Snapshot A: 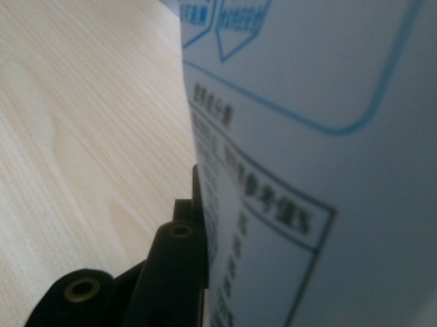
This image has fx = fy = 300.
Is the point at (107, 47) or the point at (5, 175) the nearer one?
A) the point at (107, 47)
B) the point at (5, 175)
B)
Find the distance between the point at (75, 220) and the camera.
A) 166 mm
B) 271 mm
A)
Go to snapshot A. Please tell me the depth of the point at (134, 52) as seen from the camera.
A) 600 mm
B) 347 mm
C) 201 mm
B)
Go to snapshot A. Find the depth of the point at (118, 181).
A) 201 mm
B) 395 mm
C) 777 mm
A)
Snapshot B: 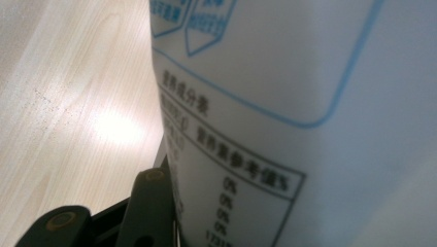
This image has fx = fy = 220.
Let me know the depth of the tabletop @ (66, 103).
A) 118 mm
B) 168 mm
B)
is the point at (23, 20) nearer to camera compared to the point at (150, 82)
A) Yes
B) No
A)
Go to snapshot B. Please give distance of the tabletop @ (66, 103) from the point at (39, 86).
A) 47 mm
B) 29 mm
B)
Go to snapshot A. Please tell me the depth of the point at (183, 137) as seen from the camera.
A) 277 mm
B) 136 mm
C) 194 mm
A)
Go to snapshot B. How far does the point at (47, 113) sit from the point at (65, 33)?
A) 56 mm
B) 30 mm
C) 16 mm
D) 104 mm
A)
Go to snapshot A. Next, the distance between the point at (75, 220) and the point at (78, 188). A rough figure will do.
23 mm
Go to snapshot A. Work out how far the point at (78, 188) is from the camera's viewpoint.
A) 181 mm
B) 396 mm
A)
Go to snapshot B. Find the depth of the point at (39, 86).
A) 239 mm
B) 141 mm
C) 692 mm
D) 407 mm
B)
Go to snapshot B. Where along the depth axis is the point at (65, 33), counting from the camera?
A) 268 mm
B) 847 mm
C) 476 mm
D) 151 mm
D)
